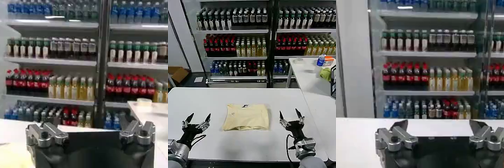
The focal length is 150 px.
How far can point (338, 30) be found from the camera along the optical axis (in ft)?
6.38

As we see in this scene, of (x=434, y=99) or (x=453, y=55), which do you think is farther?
(x=434, y=99)

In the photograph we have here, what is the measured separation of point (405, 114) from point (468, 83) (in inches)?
26.27

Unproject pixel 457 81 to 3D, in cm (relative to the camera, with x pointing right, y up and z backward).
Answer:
(35.7, 2.7, -140.2)

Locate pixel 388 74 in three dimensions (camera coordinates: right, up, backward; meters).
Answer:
(-0.289, 0.089, -1.416)

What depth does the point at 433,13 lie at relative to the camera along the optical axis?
1.31m

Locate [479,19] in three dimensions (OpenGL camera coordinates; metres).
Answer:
(0.525, 0.567, -1.292)

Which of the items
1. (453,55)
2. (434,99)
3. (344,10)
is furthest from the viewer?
(344,10)

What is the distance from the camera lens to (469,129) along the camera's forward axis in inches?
22.86

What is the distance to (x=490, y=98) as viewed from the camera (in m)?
1.59

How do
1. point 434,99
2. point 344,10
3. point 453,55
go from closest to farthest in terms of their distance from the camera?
point 453,55 < point 434,99 < point 344,10

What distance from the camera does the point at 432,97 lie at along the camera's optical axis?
164.2 cm

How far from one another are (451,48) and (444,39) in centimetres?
11.2

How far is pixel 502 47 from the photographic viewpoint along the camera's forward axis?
4.552ft

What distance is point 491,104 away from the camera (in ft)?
4.87

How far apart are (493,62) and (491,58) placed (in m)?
0.05

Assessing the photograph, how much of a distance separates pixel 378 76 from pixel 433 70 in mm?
507

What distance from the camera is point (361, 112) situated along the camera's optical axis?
213.3 centimetres

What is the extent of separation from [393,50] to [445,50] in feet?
1.58

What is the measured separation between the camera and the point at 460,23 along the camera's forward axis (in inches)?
59.75

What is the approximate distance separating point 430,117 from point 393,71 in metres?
0.56

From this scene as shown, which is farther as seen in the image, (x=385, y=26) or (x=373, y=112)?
(x=373, y=112)

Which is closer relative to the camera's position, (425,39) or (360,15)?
(425,39)
